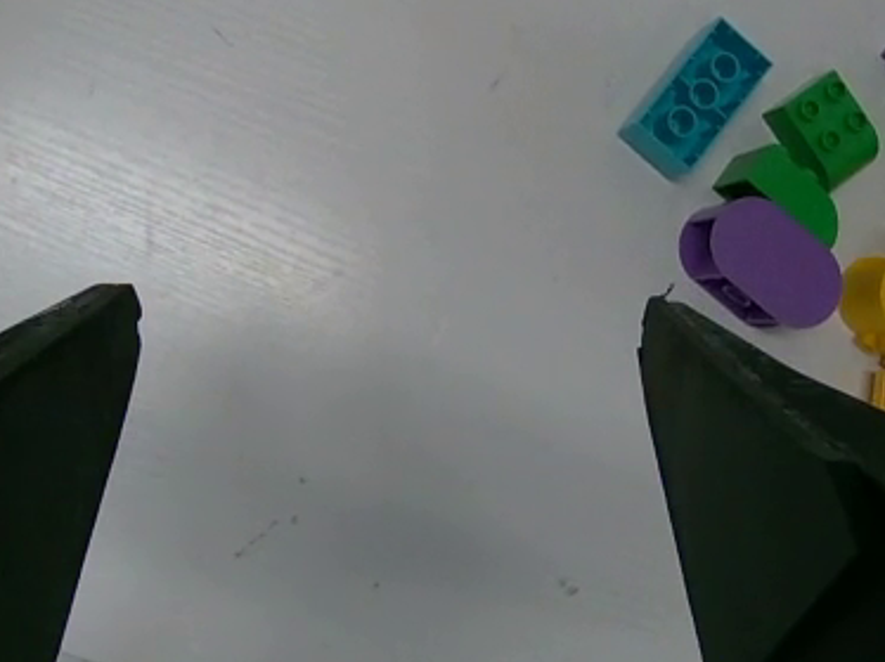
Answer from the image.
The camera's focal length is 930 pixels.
From the camera's view, is it false that the purple lego @ <744, 249> is to the right of the gripper?
Answer:
no
Pushing the green brick @ <765, 171> leftward: does that bring it nearer the image centre?
Answer:
yes
